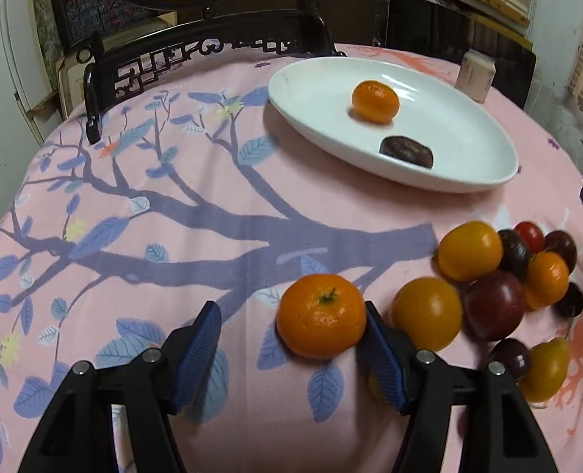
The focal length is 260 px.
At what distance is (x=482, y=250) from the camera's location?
0.11 meters

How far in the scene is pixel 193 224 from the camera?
154 mm

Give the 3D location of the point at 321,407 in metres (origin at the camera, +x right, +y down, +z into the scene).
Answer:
(0.014, 0.076, 0.097)

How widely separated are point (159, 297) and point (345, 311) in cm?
9.7

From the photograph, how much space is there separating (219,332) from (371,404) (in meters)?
0.08

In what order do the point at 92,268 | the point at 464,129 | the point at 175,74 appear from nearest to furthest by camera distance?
the point at 92,268 → the point at 464,129 → the point at 175,74

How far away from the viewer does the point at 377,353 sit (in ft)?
0.30

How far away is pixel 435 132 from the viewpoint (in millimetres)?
224

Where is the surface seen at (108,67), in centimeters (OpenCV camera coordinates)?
(-24.4, -22.7, 22.7)

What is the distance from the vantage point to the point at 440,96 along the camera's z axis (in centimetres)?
26.1

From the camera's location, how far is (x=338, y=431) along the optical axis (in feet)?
0.29

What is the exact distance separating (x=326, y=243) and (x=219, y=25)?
349mm

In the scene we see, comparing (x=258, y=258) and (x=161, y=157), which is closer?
(x=258, y=258)

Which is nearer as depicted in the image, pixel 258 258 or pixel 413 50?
pixel 258 258

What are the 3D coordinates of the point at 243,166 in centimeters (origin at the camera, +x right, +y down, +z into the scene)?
(-3.5, -5.1, 18.4)

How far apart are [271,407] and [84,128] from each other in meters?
0.39

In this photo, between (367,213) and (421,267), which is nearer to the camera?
(421,267)

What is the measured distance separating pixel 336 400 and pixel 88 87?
15.23 inches

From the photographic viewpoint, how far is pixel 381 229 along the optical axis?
0.508 ft

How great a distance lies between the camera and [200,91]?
275 mm

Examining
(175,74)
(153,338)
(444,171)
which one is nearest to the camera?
(153,338)

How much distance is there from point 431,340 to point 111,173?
0.26 metres

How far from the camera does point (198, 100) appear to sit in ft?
0.83
